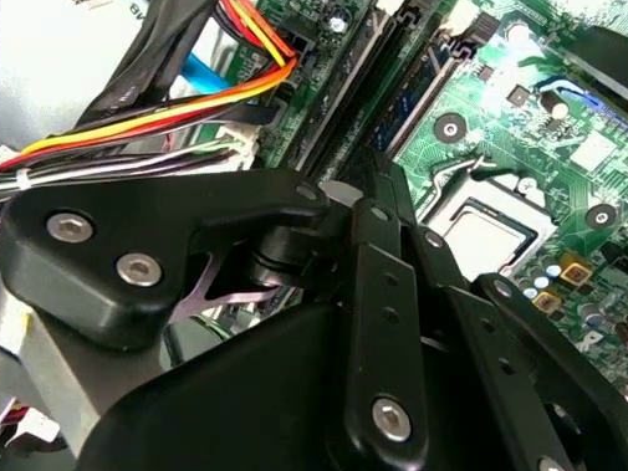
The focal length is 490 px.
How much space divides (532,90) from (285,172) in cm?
10.1

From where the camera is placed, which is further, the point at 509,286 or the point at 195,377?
the point at 509,286

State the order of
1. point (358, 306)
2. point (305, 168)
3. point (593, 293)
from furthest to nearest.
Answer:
point (593, 293), point (305, 168), point (358, 306)

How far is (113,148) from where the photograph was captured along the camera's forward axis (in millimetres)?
142

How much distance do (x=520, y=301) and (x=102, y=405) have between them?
0.094m

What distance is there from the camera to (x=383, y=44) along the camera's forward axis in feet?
0.507

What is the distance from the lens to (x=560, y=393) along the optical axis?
99 millimetres

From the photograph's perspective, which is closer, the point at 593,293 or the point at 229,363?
the point at 229,363

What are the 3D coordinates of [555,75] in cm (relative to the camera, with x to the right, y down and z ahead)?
(7.8, -5.2, 15.3)

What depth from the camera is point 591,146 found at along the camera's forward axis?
0.175 meters

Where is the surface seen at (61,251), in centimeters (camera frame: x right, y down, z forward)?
(-3.7, 0.2, 7.3)

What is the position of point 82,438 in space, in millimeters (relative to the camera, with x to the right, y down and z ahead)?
(-31, 27, 69)

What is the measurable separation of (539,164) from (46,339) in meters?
0.170

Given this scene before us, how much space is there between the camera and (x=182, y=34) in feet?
0.401

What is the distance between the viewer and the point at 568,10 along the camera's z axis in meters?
0.150

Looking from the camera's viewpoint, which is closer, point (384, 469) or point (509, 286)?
point (384, 469)

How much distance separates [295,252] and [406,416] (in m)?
0.056

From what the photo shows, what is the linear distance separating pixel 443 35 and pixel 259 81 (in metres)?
0.058

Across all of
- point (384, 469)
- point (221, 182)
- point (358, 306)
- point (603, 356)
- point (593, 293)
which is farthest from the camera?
point (603, 356)

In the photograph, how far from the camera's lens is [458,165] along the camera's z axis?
18.1 cm

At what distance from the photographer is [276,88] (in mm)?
159

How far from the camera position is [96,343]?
0.075 m

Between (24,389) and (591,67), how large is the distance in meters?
0.142
